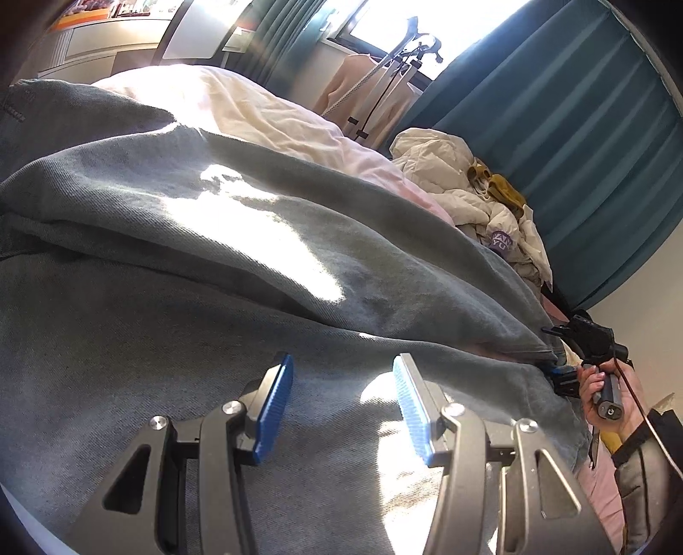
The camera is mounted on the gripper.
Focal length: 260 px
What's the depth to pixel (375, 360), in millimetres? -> ~157 millimetres
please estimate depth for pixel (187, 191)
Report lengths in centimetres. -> ~12.7 centimetres
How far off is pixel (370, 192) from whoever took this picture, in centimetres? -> ~23.3 centimetres
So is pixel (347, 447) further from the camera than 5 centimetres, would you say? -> yes
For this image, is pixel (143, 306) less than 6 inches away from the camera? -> yes
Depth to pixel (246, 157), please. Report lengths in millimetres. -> ~182 millimetres
